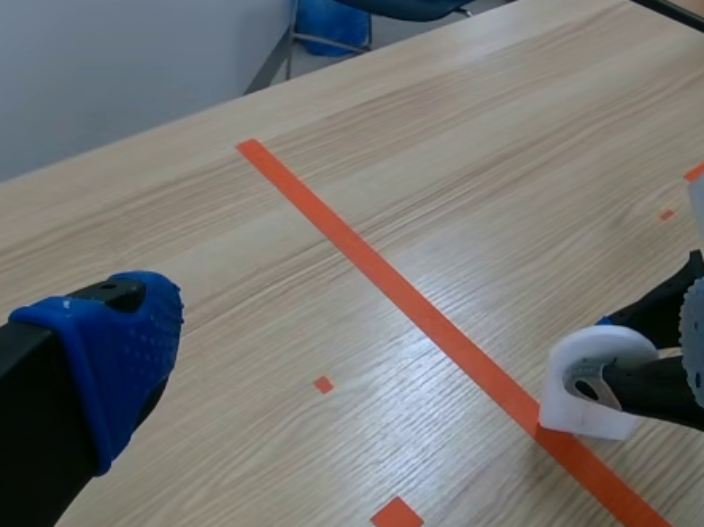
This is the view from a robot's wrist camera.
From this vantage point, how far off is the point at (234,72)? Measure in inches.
59.9
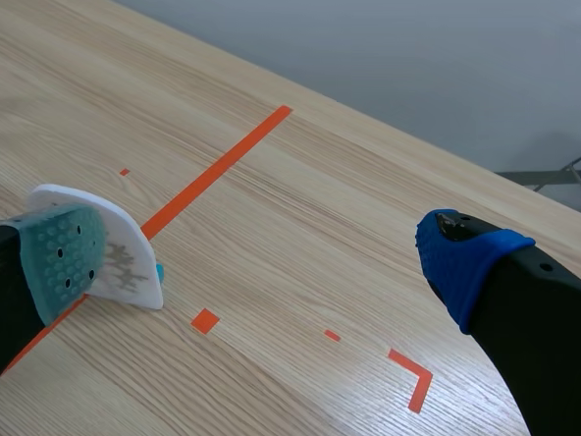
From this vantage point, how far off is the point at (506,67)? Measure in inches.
41.7
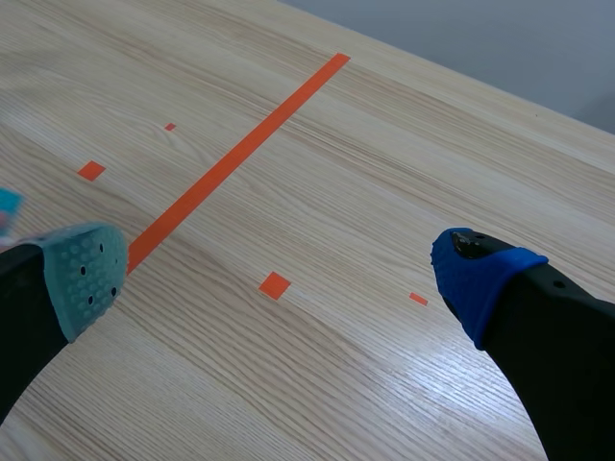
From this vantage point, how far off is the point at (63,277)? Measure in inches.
3.4
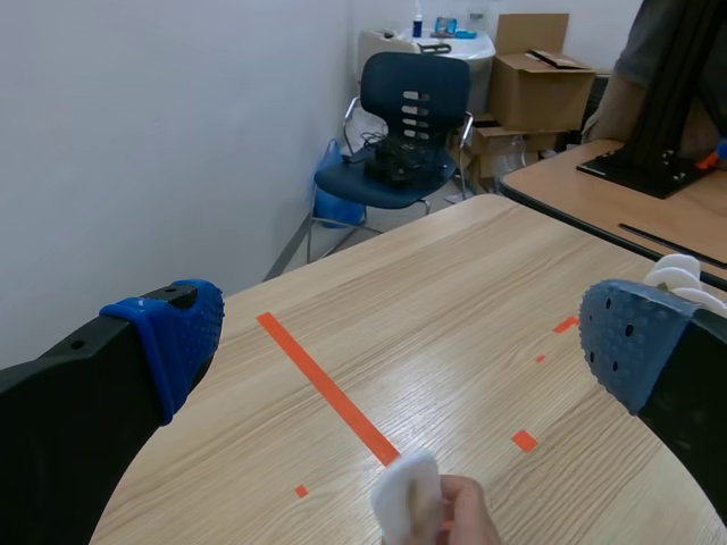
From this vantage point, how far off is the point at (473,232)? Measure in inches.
28.2
